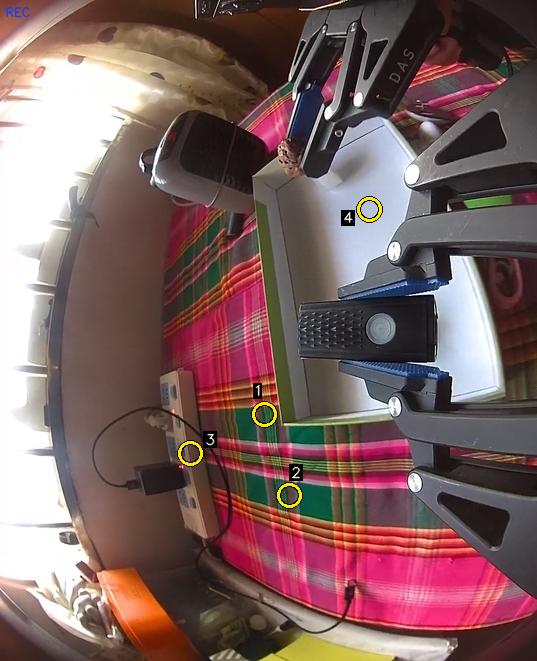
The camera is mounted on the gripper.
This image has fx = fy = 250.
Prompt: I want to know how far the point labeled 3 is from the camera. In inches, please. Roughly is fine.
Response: The depth is 12 inches.

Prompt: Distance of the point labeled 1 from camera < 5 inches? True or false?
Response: False.

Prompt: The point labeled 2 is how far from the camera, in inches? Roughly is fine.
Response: Looks like 8 inches.

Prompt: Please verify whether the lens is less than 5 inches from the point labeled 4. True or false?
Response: False.

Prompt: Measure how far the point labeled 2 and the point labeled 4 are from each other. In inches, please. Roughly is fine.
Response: 10 inches

